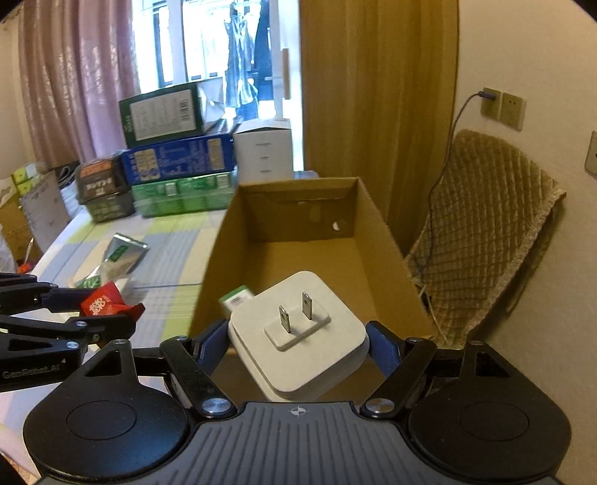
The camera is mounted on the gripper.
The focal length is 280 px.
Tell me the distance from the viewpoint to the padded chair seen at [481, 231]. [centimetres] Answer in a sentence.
The padded chair seen at [481, 231] sits 59.9 cm from the camera.
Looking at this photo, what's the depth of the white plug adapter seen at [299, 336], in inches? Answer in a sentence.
The white plug adapter seen at [299, 336] lies at roughly 4.4 in from the camera.
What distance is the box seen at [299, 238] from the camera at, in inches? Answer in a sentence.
Measured from the camera, the box seen at [299, 238] is 20.6 in away.
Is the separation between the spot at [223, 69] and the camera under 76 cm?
No.
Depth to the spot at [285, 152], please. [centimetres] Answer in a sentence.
Along the camera's viewing axis, the spot at [285, 152] is 58.5 cm out.
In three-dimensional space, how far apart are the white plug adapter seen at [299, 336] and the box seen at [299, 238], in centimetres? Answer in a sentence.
Measured in 3D, the distance from the white plug adapter seen at [299, 336] to the box seen at [299, 238] is 41.7 cm.
